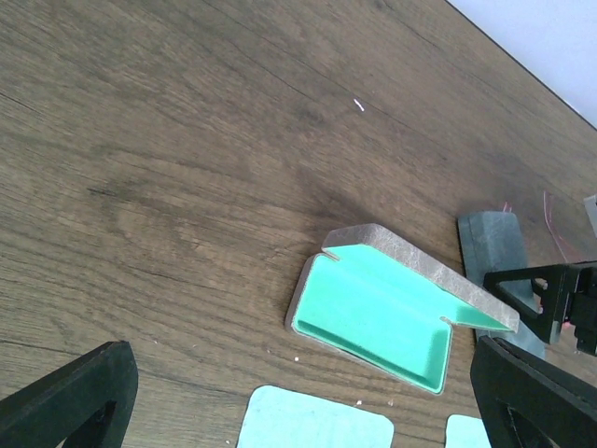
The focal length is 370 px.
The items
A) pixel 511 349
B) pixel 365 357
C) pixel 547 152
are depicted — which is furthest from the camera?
pixel 547 152

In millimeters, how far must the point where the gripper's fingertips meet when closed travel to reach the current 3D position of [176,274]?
178

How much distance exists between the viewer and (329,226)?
320 millimetres

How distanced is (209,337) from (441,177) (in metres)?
0.298

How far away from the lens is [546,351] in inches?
16.98

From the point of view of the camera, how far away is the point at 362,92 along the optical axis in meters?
0.374

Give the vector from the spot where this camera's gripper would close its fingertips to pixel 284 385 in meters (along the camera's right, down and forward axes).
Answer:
(-0.013, 0.083, 0.176)

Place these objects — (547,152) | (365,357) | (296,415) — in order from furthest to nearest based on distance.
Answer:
(547,152)
(365,357)
(296,415)

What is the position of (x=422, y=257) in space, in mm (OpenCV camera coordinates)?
(82, 20, 248)

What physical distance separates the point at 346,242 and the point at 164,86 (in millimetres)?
179

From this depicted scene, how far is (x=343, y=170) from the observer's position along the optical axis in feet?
1.115

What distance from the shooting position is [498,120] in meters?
0.487

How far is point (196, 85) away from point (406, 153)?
0.220 meters

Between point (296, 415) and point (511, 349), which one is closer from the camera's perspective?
point (511, 349)

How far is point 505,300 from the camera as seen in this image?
33.8 centimetres

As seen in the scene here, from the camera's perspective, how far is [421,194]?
384mm

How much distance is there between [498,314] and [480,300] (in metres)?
0.022

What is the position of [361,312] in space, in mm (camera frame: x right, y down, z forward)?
(51, 73, 313)

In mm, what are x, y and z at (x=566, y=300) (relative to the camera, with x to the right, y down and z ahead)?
(209, 58, 286)

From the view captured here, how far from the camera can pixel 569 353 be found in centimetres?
45.3

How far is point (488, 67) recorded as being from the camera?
1.649 feet

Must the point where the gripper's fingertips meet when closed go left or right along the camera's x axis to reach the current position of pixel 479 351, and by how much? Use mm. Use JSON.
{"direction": "right", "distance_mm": 44}

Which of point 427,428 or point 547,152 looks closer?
point 427,428

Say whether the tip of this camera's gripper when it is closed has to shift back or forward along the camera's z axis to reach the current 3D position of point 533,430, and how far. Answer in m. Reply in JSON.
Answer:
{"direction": "back", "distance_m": 0.017}

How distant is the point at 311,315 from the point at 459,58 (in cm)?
39.8

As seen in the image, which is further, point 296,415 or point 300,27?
point 300,27

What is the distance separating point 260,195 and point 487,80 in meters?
0.391
